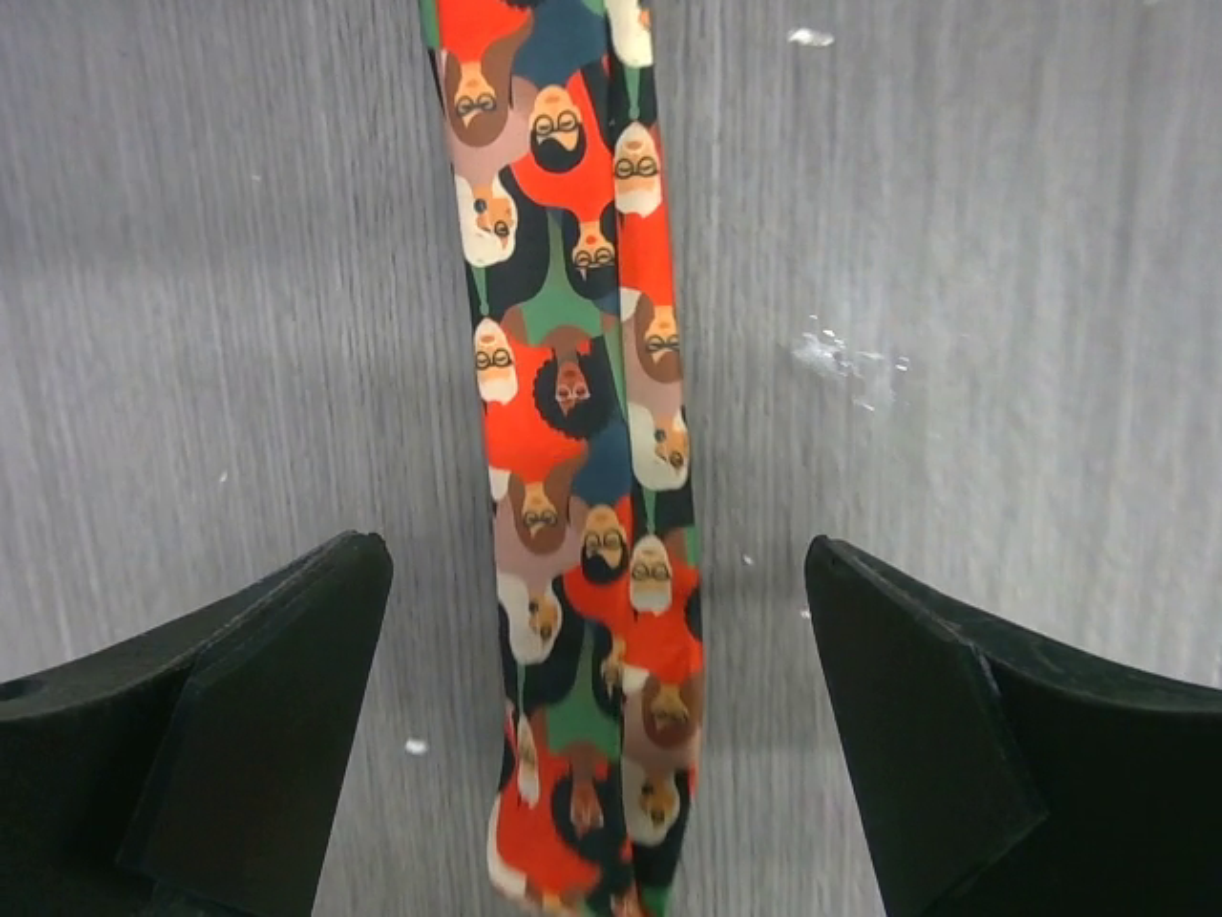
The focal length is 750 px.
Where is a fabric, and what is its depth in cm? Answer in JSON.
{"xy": [545, 81], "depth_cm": 14.7}
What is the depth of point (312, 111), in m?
0.16
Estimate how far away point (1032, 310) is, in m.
0.16
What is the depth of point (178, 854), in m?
0.08
